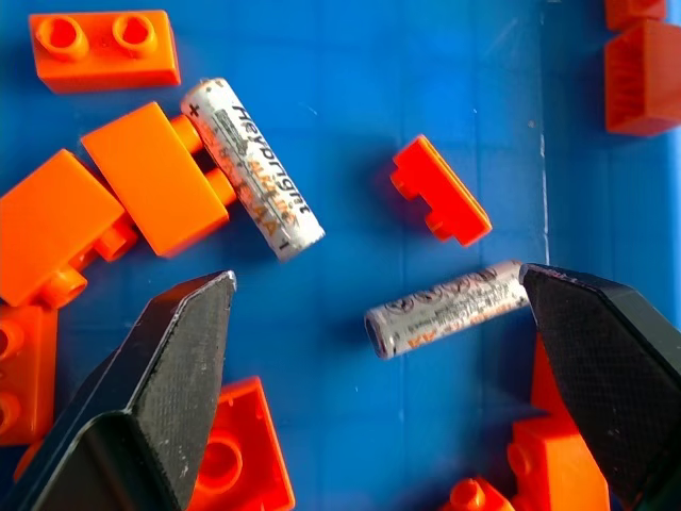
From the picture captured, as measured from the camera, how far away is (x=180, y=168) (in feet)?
0.342

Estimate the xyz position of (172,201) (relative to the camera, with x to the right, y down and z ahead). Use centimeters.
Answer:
(-4.0, -1.3, 10.3)

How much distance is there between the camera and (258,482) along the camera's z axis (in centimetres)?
10.5

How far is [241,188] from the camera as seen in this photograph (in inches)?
4.28

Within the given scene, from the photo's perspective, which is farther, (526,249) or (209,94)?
(526,249)

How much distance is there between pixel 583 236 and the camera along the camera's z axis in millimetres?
145

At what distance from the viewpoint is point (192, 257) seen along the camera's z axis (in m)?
0.118

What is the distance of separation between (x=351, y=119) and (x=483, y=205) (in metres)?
0.052

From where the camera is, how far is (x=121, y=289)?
0.368ft

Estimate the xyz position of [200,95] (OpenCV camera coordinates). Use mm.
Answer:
(-34, -40, 107)

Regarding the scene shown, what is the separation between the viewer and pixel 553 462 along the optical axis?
119 millimetres

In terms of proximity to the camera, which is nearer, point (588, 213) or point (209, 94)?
point (209, 94)

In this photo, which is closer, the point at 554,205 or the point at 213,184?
the point at 213,184

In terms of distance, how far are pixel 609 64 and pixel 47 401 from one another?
20.1 centimetres

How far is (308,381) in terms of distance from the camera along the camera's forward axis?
123mm

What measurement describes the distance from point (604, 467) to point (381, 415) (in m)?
0.065

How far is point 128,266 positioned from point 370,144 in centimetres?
8.0

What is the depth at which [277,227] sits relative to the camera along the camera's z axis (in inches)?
4.22

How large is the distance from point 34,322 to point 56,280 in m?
0.012

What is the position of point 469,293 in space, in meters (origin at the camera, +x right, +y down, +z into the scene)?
(0.039, 0.011, 0.121)

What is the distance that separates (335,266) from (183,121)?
0.058 m
